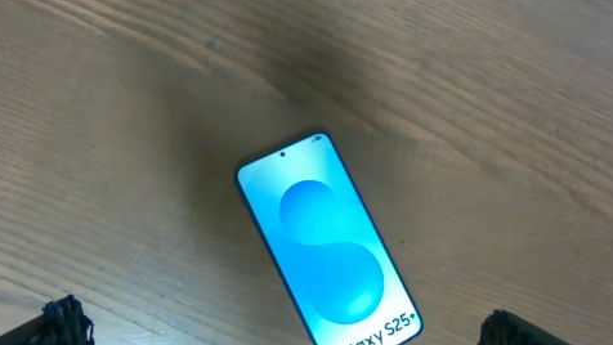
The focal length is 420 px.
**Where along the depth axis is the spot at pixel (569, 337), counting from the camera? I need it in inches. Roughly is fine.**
13 inches.

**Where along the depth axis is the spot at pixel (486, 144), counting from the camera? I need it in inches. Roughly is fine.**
13 inches.

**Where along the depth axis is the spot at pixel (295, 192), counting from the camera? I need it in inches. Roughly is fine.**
11 inches.

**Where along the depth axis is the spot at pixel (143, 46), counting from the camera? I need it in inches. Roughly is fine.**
12 inches.

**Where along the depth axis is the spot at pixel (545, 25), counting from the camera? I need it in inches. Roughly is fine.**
15 inches.

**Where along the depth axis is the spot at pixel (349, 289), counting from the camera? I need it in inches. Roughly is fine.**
11 inches.

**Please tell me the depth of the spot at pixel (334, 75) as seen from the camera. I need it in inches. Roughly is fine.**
It's 13 inches away.

